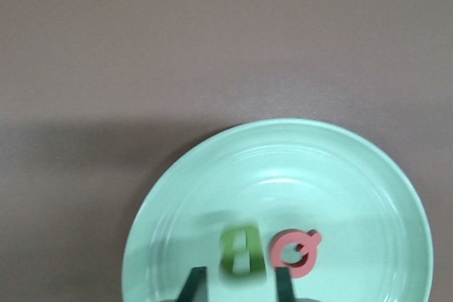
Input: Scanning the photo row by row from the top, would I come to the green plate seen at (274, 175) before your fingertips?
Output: yes
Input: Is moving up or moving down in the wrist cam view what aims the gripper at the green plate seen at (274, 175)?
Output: up
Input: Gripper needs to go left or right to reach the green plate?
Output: right
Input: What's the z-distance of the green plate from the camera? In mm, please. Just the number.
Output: 211
